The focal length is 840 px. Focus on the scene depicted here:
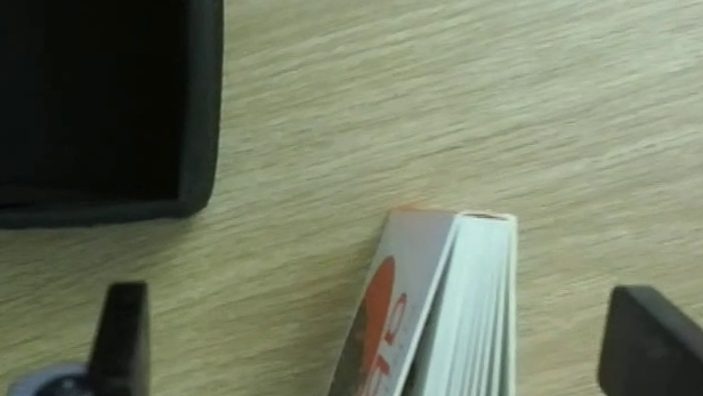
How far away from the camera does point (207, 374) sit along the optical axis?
0.283 m

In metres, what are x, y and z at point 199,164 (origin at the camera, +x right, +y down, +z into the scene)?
(-0.042, -0.009, 0.228)

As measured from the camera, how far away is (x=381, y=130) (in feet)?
0.945

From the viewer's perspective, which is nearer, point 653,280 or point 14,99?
point 14,99

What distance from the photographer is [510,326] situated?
7.37 inches

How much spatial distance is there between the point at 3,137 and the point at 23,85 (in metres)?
0.019

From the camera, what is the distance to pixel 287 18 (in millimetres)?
286

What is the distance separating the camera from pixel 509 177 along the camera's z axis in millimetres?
292

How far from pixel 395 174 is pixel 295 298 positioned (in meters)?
0.054

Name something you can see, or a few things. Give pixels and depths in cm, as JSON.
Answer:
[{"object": "book", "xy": [463, 358], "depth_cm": 18.7}]

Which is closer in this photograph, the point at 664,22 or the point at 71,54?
the point at 71,54

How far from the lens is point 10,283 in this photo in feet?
0.907

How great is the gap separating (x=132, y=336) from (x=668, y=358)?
88 mm

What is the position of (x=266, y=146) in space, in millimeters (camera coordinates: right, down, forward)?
(-29, -18, 284)

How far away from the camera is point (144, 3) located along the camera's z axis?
278 mm

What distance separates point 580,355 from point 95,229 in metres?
0.170

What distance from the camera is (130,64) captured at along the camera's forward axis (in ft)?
0.911

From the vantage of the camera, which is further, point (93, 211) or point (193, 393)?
point (193, 393)
